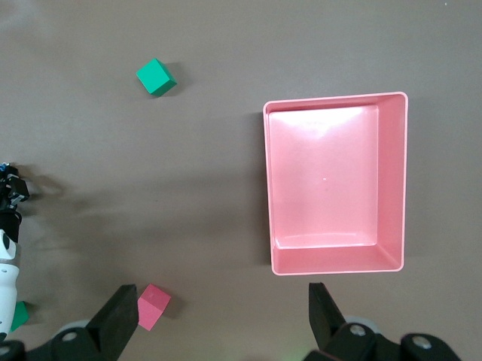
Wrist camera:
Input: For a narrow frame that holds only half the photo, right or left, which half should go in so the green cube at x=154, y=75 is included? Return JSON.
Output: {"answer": "left"}
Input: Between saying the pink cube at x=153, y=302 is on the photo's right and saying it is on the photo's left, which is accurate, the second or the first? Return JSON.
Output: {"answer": "the second"}
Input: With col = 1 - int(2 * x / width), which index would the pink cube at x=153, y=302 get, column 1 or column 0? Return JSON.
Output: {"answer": "column 1"}
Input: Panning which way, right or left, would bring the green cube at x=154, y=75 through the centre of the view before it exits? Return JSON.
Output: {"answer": "left"}
